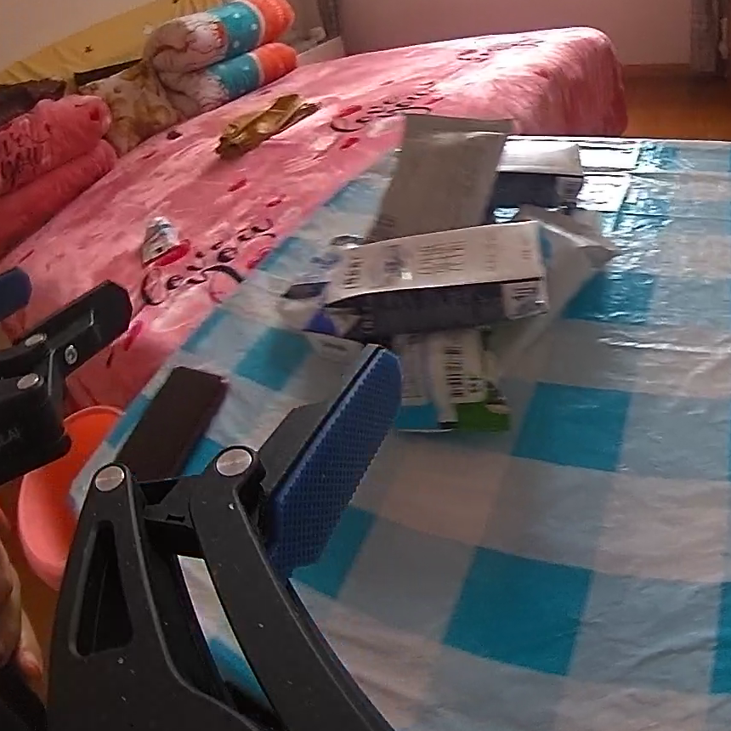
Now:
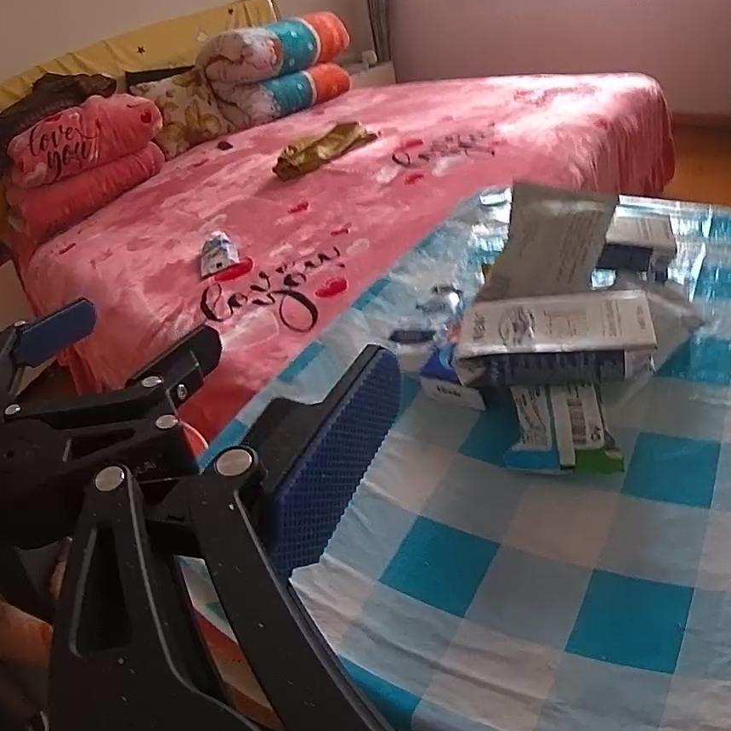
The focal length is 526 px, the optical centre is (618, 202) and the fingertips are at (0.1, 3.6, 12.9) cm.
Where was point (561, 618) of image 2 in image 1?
[438, 604]
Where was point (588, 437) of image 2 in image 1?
[465, 388]
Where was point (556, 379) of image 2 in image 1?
[434, 323]
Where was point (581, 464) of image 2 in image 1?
[463, 421]
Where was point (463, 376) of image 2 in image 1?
[339, 325]
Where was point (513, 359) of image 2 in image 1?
[380, 301]
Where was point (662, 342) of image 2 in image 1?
[556, 276]
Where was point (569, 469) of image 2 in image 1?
[449, 427]
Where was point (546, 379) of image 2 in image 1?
[423, 324]
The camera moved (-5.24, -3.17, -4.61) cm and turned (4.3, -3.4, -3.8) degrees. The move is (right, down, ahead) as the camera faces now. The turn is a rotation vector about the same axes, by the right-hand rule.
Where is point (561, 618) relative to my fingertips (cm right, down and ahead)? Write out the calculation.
Match in image 1: (438, 604)
Lens distortion: too large to triangulate
Depth ~ 20.7 cm
Right of the camera ~ -2.9 cm
Down from the camera ~ 21.6 cm
From the fingertips = (right, down, depth) - fingertips = (-2.9, 21.6, 20.7) - (0.1, 3.6, 12.9) = (-3.0, 18.0, 7.8) cm
Is that point where the fingertips would close? no
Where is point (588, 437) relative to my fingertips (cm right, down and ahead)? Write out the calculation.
Match in image 1: (465, 388)
Lens distortion: too large to triangulate
Depth ~ 29.4 cm
Right of the camera ~ -1.8 cm
Down from the camera ~ 14.2 cm
From the fingertips = (right, down, depth) - fingertips = (-1.8, 14.2, 29.4) - (0.1, 3.6, 12.9) = (-1.9, 10.6, 16.5) cm
Is that point where the fingertips would close? no
